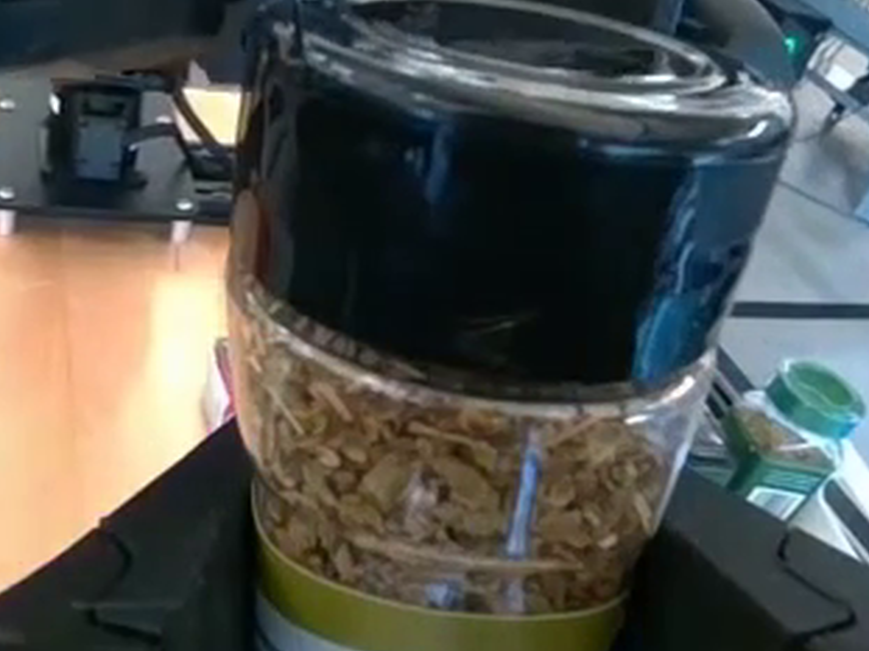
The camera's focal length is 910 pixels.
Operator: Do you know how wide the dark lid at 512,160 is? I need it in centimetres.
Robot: 3.9
